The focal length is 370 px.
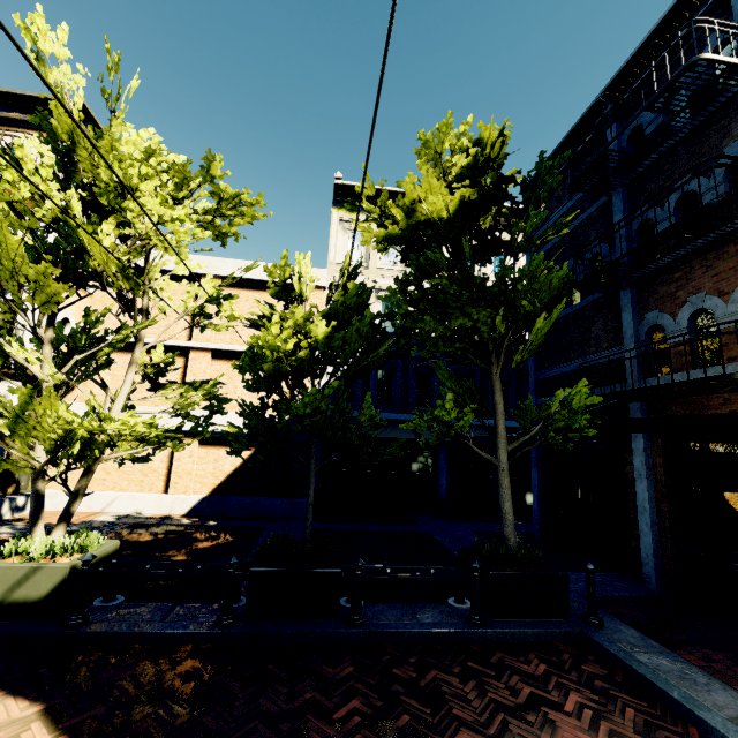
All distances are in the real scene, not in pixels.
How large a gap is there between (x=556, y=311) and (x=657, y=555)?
5.50 metres

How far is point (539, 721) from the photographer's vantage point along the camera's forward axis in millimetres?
3793

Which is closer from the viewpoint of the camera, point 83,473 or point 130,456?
point 83,473

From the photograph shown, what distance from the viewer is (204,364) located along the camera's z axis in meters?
13.1

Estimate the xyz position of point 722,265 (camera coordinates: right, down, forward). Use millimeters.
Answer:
(6402, -1869, 6684)

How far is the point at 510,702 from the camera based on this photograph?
404 cm

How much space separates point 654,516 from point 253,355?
8.58 m

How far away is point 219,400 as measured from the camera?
6809mm

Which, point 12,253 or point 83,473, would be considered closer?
point 12,253

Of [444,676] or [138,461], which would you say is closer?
[444,676]

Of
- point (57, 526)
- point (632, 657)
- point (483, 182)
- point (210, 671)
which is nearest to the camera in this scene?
point (210, 671)

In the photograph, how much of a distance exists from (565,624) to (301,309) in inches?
245

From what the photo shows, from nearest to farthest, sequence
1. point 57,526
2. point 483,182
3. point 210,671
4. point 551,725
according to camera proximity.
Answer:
point 551,725 < point 210,671 < point 57,526 < point 483,182

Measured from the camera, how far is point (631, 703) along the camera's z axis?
4.14 meters

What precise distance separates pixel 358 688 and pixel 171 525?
834 centimetres

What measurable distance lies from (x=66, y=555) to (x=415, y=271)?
7030 millimetres

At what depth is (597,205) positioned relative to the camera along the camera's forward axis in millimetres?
9898

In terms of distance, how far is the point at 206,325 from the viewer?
714cm

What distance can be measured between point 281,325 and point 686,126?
30.1 ft

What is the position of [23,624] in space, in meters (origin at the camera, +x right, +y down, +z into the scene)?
(-4.47, 3.30, 4.77)

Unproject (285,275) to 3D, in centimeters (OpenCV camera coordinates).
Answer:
(-154, -173, 678)

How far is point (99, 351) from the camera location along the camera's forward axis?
20.7 ft

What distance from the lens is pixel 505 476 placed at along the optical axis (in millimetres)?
6449
